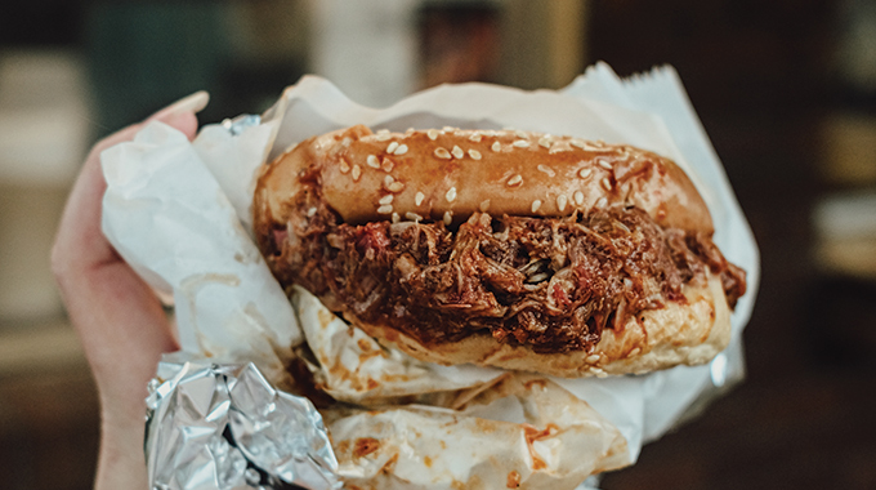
I need the length of the top bun located at [485, 176]. Measure in mm. Roughly is fine. Digits only.
104
Determine the length of the sandwich located at [500, 249]. Measure in mm. Roughly is fine. Digits only.
121
